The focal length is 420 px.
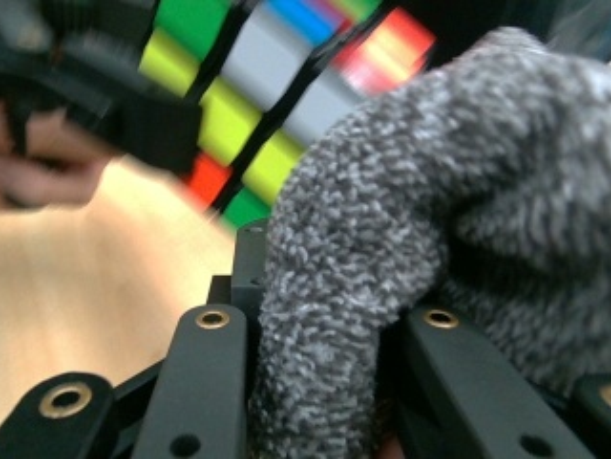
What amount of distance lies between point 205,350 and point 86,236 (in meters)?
0.261

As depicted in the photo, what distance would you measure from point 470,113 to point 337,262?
1.49 inches

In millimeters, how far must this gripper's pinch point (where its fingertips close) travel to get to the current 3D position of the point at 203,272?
167

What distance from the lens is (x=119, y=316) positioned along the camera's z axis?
231 mm

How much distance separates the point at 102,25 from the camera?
0.156 meters

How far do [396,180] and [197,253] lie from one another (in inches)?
9.05

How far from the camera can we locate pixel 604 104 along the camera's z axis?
0.074 m

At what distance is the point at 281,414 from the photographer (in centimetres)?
7.0

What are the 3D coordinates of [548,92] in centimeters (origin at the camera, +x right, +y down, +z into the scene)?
(4.3, -2.4, 7.7)

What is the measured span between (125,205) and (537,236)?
0.299 m

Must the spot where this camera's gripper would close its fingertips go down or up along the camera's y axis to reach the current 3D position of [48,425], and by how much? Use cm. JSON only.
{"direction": "down", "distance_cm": 1.9}

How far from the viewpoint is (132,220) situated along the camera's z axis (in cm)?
30.0

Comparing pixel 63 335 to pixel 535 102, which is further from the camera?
pixel 63 335

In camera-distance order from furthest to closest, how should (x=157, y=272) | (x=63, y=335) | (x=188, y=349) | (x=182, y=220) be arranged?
(x=182, y=220), (x=157, y=272), (x=63, y=335), (x=188, y=349)

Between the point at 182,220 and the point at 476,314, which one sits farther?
the point at 182,220

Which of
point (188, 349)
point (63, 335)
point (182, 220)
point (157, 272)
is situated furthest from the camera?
point (182, 220)

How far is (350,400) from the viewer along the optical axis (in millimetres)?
69

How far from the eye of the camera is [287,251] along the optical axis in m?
0.073

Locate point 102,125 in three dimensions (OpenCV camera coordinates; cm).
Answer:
(-4.8, -2.5, 9.4)

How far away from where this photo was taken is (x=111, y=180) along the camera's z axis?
1.118 feet

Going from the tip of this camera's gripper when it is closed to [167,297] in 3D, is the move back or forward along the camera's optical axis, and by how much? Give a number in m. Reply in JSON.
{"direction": "forward", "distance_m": 0.133}

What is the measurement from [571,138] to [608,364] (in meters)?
0.038

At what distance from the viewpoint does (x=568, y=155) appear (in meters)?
0.077

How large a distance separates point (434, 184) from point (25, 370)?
224mm

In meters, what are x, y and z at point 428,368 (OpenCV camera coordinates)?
(0.019, 0.021, 0.065)

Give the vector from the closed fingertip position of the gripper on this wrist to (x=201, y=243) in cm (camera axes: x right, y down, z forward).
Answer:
(-7.2, 0.4, 17.3)
